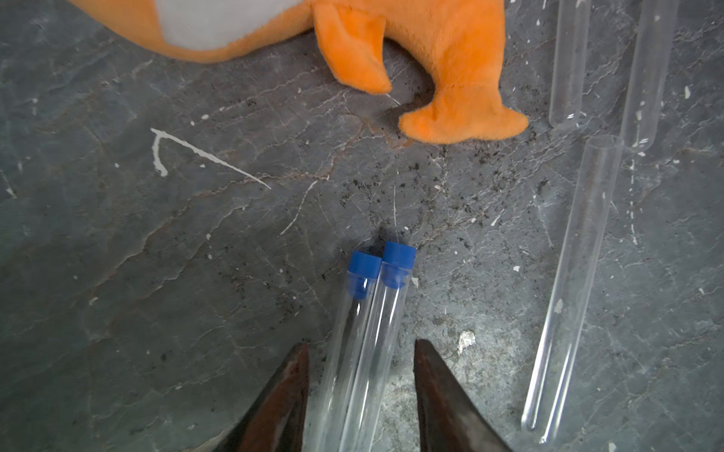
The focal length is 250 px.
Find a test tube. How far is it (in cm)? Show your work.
Position in the image: (546, 390)
Opposite edges: (553, 284), (589, 293)
Size in the image = sqrt((589 - 553)**2 + (293 - 284)**2) = 37 px
Physical size ~ 2.0 cm
Depth = focal length * physical size / size in the image = 250 * 2.0 / 37 = 13.5 cm
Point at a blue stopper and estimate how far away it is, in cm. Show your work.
Position in the image: (398, 256)
Opposite edges: (391, 288), (402, 244)
Size in the image = sqrt((402 - 391)**2 + (288 - 244)**2) = 45 px
Physical size ~ 2.1 cm
Depth = focal length * physical size / size in the image = 250 * 2.1 / 45 = 11.7 cm
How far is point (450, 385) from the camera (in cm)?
7.1
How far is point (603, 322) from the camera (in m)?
0.136
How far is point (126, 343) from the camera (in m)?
0.126
